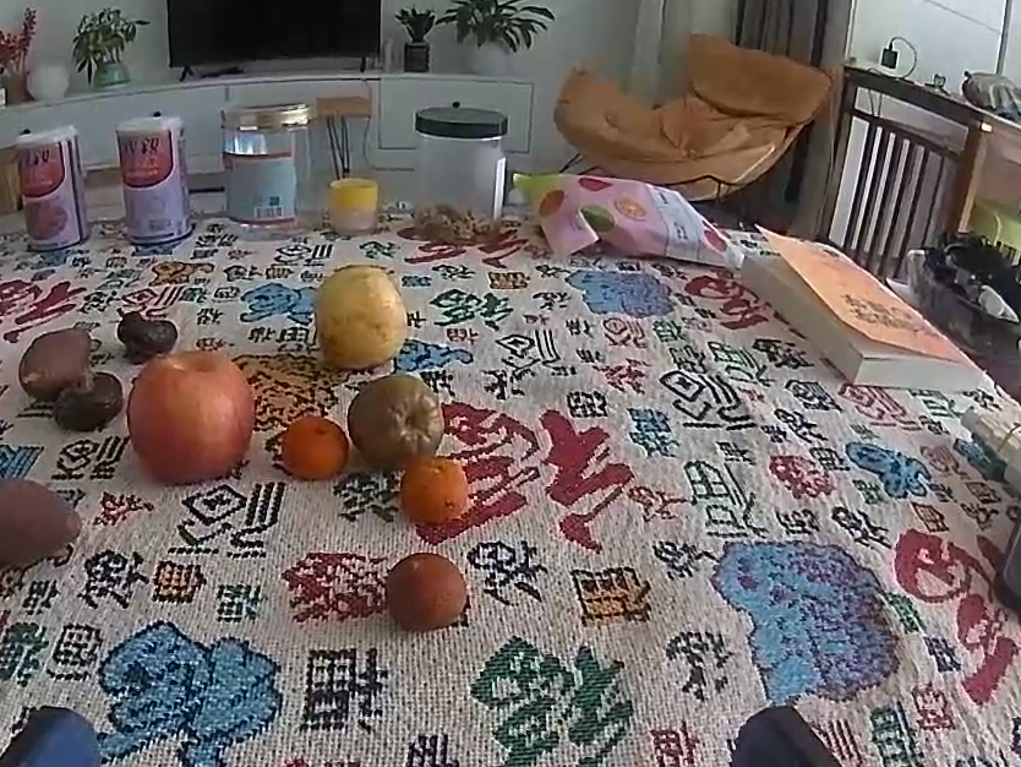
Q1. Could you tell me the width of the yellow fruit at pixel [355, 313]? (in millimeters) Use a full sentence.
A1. Side to side, the width of the yellow fruit at pixel [355, 313] is about 53 millimeters.

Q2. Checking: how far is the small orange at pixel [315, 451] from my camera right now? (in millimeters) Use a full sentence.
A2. The small orange at pixel [315, 451] has a depth from the camera of 367 millimeters.

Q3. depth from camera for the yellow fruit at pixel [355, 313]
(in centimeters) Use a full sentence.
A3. The estimated depth of the yellow fruit at pixel [355, 313] from the camera is 42.7 centimeters.

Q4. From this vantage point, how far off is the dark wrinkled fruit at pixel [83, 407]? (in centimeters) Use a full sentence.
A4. Looking through the camera, the dark wrinkled fruit at pixel [83, 407] is about 40.2 centimeters away.

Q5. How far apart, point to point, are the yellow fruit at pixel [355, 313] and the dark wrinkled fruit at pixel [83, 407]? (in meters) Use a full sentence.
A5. The actual distance between the yellow fruit at pixel [355, 313] and the dark wrinkled fruit at pixel [83, 407] is close to 0.167 meters.

